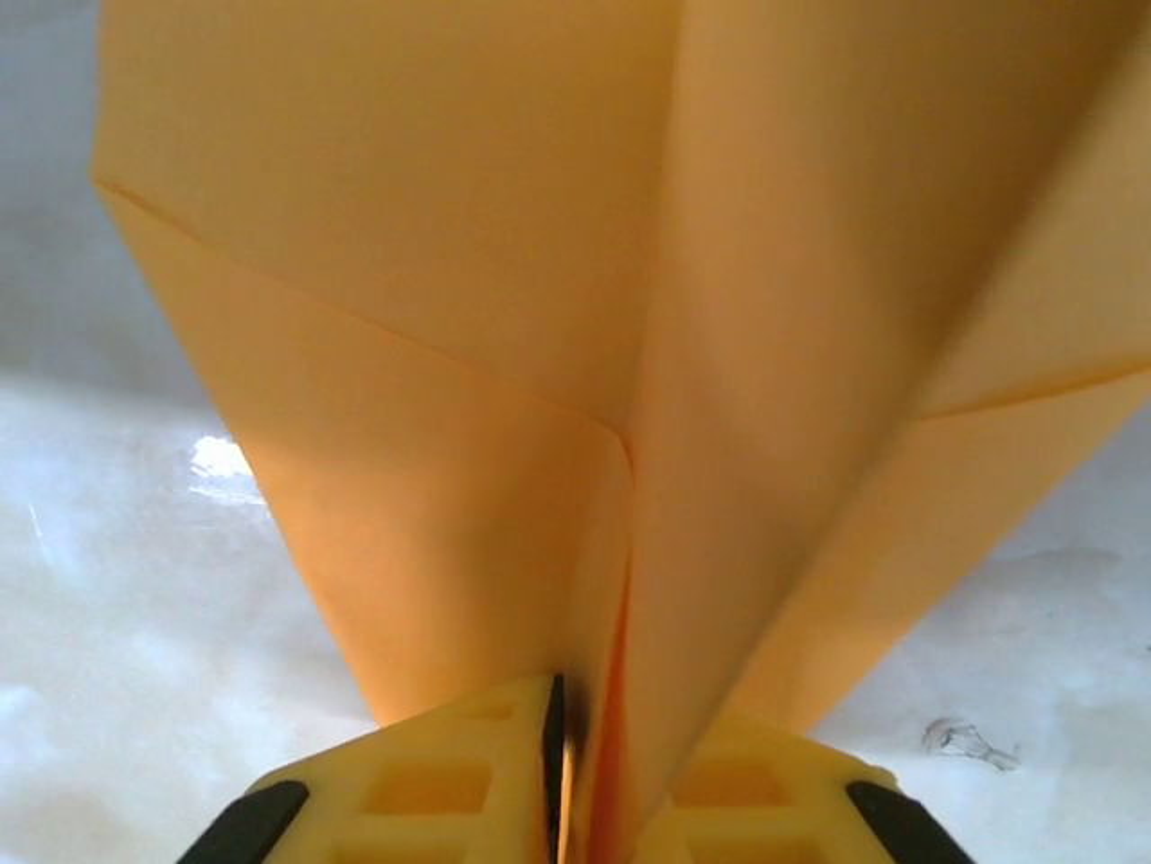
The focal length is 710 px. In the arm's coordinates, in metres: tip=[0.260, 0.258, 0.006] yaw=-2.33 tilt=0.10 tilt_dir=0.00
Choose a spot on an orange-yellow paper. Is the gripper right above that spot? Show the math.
Orange-yellow paper: pixel (473, 342)
Spot straight below the gripper: (580, 707)
Error right in the image ≈ -0.012 m
Error up in the image ≈ 0.049 m
Image right, in the arm's axes = (cos(yaw), sin(yaw)) = (cos(-2.33), sin(-2.33)) = (-0.688, -0.725)
Image up, in the arm's axes = (-sin(yaw), cos(yaw)) = (0.725, -0.688)
Move = error right × image right + error up × image up = -0.012 × (-0.688, -0.725) + 0.049 × (0.725, -0.688) = (0.044, -0.025) m
Goal = tip + move = (0.260, 0.258) + (0.044, -0.025) = (0.304, 0.233) m
Distance to move = √(0.044² + (-0.025)²) = 0.051 m
Lined up (within 0.02 m)? 0.051 ≥ 0.02, so no
